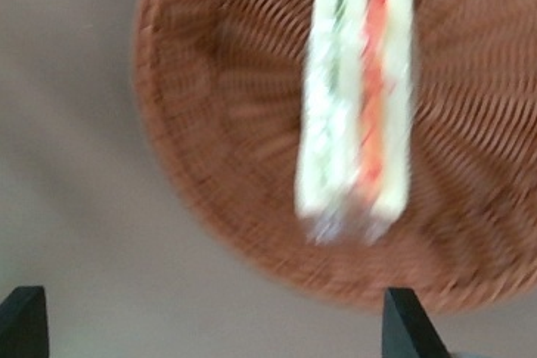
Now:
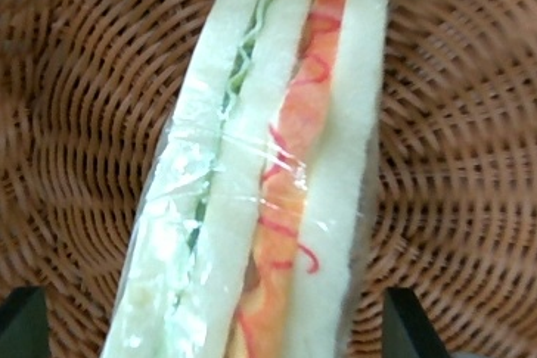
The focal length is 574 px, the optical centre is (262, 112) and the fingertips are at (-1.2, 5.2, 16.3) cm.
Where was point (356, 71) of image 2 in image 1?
out of view
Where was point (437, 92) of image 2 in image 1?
out of view
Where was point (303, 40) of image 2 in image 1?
out of view
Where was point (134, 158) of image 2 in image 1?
[277, 77]
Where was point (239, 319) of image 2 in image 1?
[362, 114]
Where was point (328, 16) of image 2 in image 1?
out of view
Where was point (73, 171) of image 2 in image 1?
[241, 93]
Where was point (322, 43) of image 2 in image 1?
out of view
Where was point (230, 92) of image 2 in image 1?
[338, 18]
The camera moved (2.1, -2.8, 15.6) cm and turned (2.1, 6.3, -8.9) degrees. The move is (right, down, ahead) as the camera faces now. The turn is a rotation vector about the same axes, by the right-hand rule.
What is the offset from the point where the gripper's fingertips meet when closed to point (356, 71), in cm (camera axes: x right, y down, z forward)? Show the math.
Same point in image 1: out of view, so can't triangulate
Depth by eye ≈ 14.8 cm
Right of the camera = (x − centre x) × depth / focal length = (356 − 262) × 14.8 / 574 = 2.4 cm
Down from the camera = (y − centre y) × depth / focal length = (71 − 112) × 14.8 / 574 = -1.1 cm
Offset = (right, down, depth) − fingertips = (2.4, -1.1, 14.8) − (-1.2, 5.2, 16.3) = (3.6, -6.3, -1.5) cm
Would the fingertips close on that exact spot? no
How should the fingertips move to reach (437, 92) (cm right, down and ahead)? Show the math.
Same point in image 1: out of view, so can't triangulate
Depth by eye ≈ 18.9 cm
Right of the camera = (x − centre x) × depth / focal length = (437 − 262) × 18.9 / 574 = 5.8 cm
Down from the camera = (y − centre y) × depth / focal length = (92 − 112) × 18.9 / 574 = -0.7 cm
Offset = (right, down, depth) − fingertips = (5.8, -0.7, 18.9) − (-1.2, 5.2, 16.3) = (7.0, -5.9, 2.6) cm
Would the fingertips close on that exact spot? no
